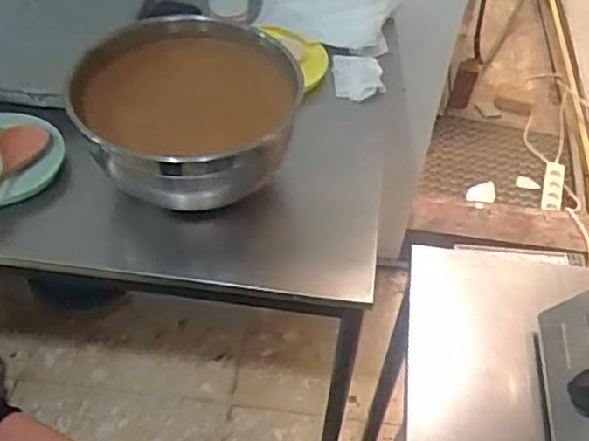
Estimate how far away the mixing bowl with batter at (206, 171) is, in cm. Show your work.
Endpoints: (64, 98), (304, 98)
Real size ~ 32.1 cm
Size in pixels = 304 - 64 = 240 px
Focal length ~ 660 px
Depth = focal length * real size / size in pixels = 660 * 32.1 / 240 = 88.3 cm
